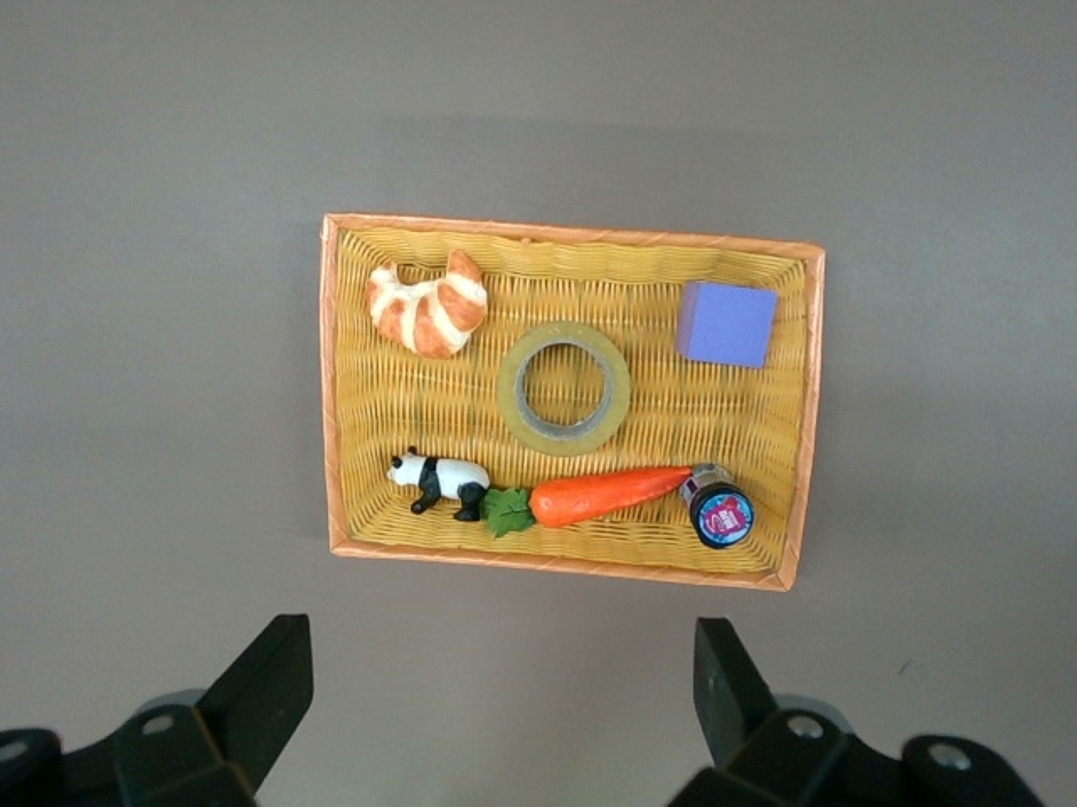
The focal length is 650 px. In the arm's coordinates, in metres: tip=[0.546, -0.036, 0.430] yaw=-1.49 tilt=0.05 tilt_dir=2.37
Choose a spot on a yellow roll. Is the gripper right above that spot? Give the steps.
Yellow roll: pixel (559, 441)
Spot straight below the gripper: (551, 424)
Error right in the image: about 0.007 m
Error up in the image: about -0.011 m
Image right, in the arm's axes = (cos(yaw), sin(yaw)) = (cos(-1.49), sin(-1.49)) = (0.081, -0.997)
Image up, in the arm's axes = (-sin(yaw), cos(yaw)) = (0.997, 0.081)
Move = error right * image right + error up * image up = 0.007 * (0.081, -0.997) + (-0.011) * (0.997, 0.081) = (-0.010, -0.008) m
Target = tip + move = (0.546, -0.036) + (-0.010, -0.008) = (0.536, -0.044) m
Length of the move = sqrt((-0.010)^2 + (-0.008)^2) = 0.013 m
Lined up (within 0.02 m)? 0.013 < 0.02, so yes
